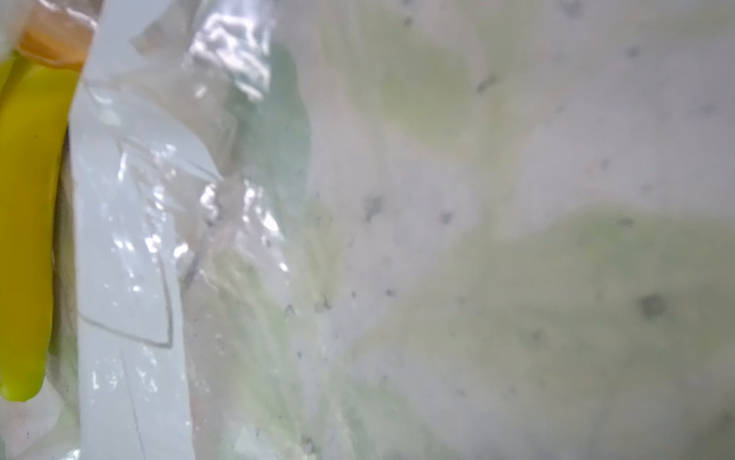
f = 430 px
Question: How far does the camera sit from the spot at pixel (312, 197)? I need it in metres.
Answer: That's 0.097m.

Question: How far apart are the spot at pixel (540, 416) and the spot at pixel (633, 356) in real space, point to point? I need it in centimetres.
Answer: My estimate is 1.7cm.

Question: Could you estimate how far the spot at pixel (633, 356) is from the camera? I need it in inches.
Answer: About 2.5in from the camera.

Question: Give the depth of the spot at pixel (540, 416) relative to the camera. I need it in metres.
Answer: It's 0.070m away.

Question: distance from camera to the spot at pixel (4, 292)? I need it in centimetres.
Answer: I'd say 16.9cm.

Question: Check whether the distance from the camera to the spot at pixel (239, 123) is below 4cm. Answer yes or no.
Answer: No

